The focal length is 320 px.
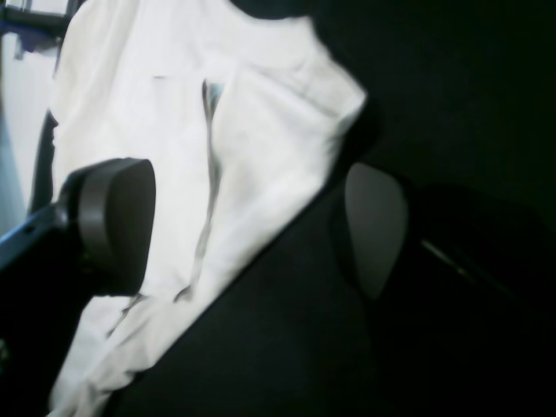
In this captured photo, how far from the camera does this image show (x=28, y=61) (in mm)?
724

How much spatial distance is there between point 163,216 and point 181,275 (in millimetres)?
60

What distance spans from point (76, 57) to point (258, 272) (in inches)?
18.43

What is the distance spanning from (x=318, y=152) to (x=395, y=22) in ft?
0.232

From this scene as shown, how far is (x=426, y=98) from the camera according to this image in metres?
0.147

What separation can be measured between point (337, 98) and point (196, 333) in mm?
208

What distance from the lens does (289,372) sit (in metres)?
0.193

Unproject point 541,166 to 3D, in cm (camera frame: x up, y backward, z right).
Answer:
(1.5, -12.2, 9.4)

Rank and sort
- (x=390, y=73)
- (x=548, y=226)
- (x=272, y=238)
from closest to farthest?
(x=548, y=226), (x=390, y=73), (x=272, y=238)

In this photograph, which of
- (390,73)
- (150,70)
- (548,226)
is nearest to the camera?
(548,226)

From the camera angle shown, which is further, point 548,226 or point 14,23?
point 14,23

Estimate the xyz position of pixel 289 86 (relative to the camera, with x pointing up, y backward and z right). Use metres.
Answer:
(0.074, -0.195, 0.006)

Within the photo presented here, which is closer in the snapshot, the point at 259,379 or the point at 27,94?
the point at 259,379

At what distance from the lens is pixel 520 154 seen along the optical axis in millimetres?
126

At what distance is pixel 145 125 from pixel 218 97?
0.117 metres

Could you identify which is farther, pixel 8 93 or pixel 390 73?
pixel 8 93

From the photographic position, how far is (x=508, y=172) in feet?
0.420

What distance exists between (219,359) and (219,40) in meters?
0.243

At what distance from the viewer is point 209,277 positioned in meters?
0.243

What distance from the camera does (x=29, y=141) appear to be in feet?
2.299

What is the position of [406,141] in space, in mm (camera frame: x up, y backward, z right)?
(31, -152, 58)

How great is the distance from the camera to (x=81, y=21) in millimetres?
441

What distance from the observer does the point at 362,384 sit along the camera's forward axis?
0.535 feet
